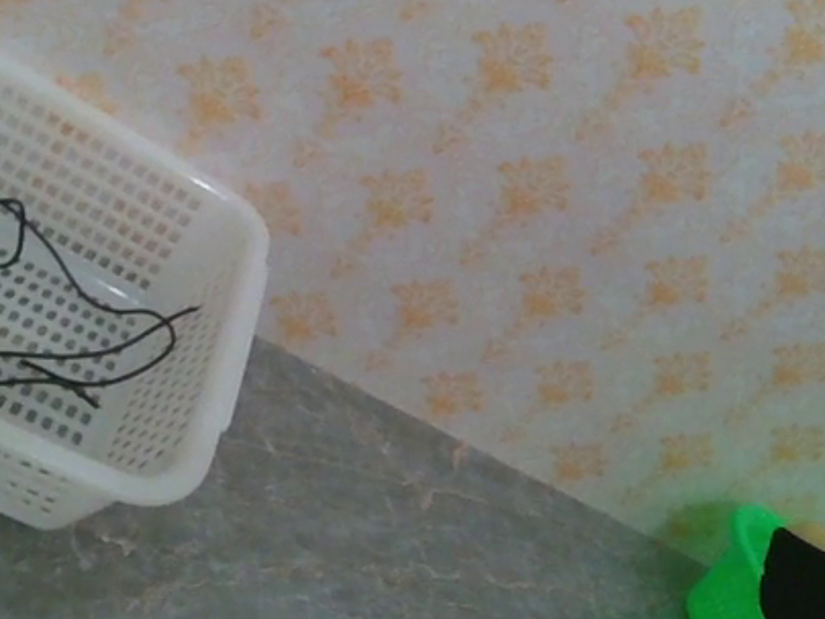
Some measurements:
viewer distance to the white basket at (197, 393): 41.4 cm.
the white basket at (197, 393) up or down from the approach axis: Down.
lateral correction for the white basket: Left.
